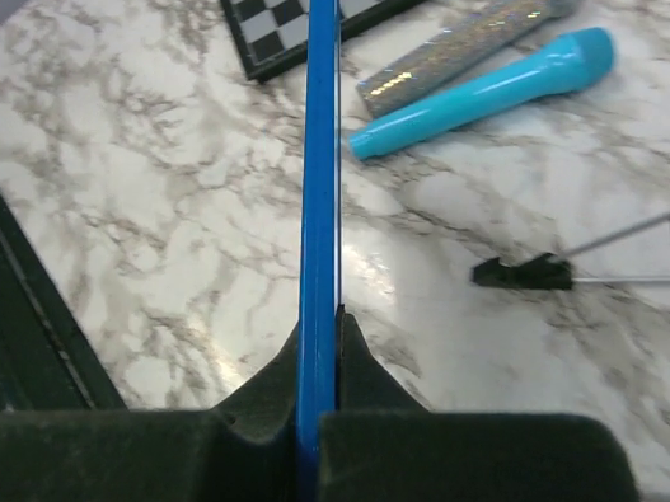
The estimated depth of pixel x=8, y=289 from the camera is 54.8 cm.
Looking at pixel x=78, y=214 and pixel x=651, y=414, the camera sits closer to pixel x=651, y=414.
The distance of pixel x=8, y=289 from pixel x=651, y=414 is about 61.6 cm.
